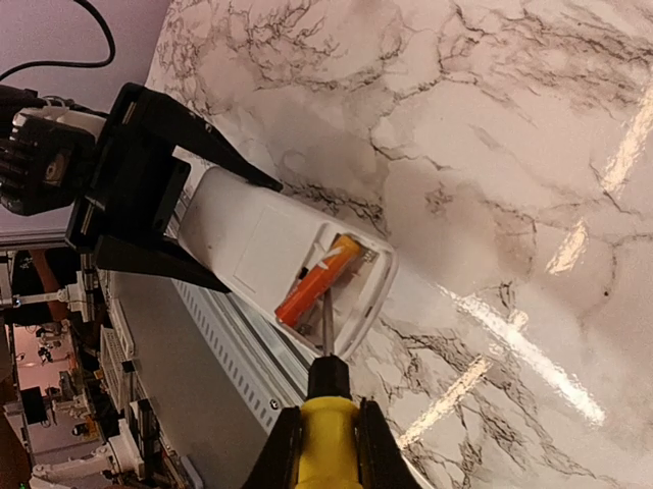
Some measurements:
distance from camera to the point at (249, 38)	29 cm
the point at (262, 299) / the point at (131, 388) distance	77 cm
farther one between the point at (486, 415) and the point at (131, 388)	The point at (131, 388)
